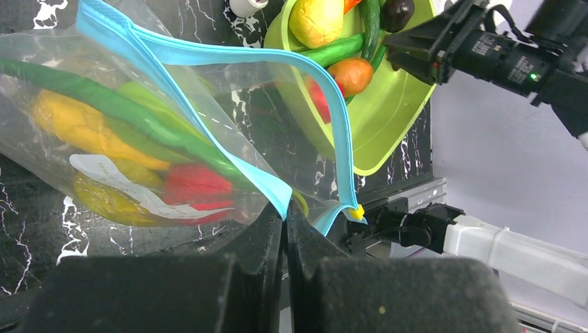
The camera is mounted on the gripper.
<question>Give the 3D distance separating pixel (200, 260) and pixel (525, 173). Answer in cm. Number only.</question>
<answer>80.2</answer>
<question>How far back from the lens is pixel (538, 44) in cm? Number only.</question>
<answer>35.6</answer>
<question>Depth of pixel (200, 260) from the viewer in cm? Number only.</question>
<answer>3.3</answer>
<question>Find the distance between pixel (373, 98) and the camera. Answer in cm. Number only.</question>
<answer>57.0</answer>
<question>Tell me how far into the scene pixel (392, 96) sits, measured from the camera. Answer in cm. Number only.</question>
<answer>58.6</answer>
